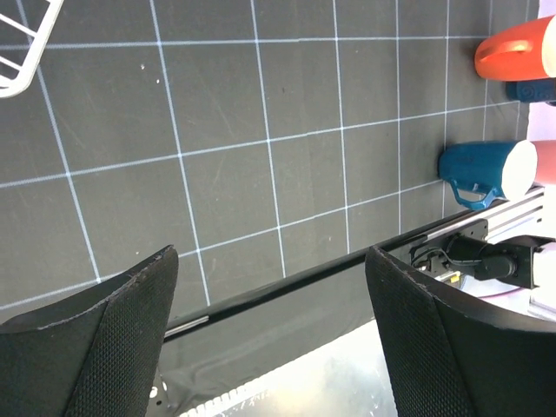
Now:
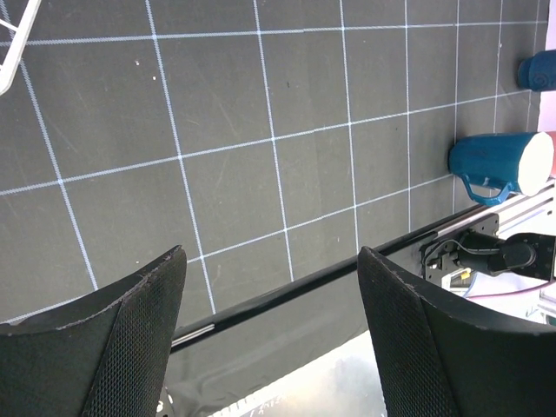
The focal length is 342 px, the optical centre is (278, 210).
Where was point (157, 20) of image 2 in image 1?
[162, 28]
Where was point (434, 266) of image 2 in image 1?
[423, 268]
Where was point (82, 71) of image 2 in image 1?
[91, 73]
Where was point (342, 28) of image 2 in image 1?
[336, 38]
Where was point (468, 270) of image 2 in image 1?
[458, 273]
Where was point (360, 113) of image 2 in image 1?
[352, 119]
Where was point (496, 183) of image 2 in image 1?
[483, 189]
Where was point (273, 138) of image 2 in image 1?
[268, 140]
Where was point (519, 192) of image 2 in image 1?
[504, 198]
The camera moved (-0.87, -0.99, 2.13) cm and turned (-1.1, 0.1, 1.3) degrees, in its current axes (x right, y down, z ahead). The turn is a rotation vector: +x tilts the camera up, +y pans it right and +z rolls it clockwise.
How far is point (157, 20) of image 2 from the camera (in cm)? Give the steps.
In image 1: (162, 28)
Lens distortion: small
Without the rotation = (162, 28) rotated by (1.1, -0.1, -1.3) degrees = (156, 22)
Disparity in y = 22 - 20 = 2 px, too small to triangulate
Depth by eye ~ 30.0 cm
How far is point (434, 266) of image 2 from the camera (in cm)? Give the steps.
In image 1: (423, 268)
Lens distortion: small
Without the rotation = (423, 268) rotated by (1.1, -0.1, -1.3) degrees = (423, 258)
Disparity in x = 423 - 434 = -11 px
Pixels from centre = 423 - 278 = 145 px
Depth = (focal length * move right - pixels from centre * move ahead) / disparity = (342 * (-0.87) - 145 * 2.13) / (-11) = (-297.54 - 308.85) / (-11) = -606.39 / (-11) = 55.1 cm
